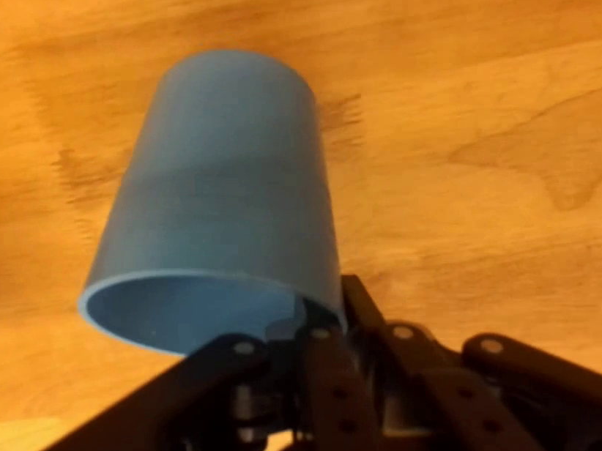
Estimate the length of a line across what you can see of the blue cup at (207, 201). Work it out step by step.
Physical size ~ 6.4 cm
Edge pixels: (109, 216), (327, 185)
Apparent size = sqrt((327 - 109)**2 + (216 - 185)**2) = 220 px
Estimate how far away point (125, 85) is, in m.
0.221
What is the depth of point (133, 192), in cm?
14.7
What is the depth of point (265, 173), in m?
0.143
